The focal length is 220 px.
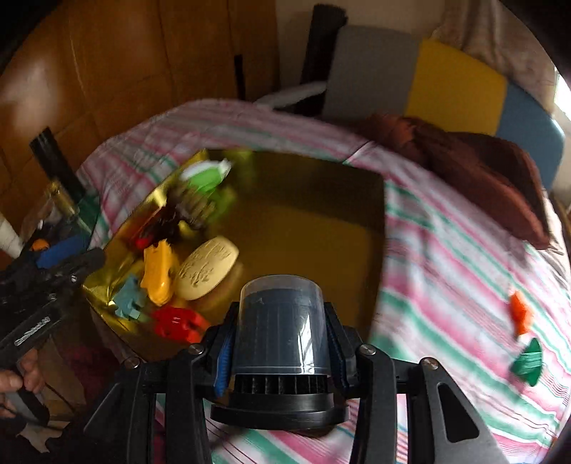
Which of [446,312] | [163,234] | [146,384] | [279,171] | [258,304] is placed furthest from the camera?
[279,171]

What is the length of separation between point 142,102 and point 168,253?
2.857 ft

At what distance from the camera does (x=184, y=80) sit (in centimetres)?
71.4

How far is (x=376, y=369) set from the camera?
0.064 m

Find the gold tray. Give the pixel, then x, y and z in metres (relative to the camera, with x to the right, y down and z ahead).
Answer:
(303,221), at (0.028, -0.033, 0.264)

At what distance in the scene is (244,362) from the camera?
79mm

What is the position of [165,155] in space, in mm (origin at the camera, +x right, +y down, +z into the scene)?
(-252, -205, 400)

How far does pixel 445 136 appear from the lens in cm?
39.2

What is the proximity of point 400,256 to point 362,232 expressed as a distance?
5.4 centimetres

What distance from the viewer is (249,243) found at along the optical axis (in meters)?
0.250

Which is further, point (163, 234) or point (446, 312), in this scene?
point (163, 234)

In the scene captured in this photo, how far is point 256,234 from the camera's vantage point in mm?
257

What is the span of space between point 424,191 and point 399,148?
11.9 cm

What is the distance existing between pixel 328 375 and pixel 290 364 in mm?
19

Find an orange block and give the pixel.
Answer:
[519, 314]

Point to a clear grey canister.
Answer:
(282, 321)

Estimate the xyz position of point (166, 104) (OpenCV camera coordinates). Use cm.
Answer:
(-51.0, -65.1, 72.6)

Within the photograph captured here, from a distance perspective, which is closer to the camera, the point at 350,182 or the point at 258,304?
the point at 258,304

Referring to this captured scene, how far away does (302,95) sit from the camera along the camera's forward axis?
0.713 m

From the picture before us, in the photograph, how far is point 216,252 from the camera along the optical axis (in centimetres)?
20.9
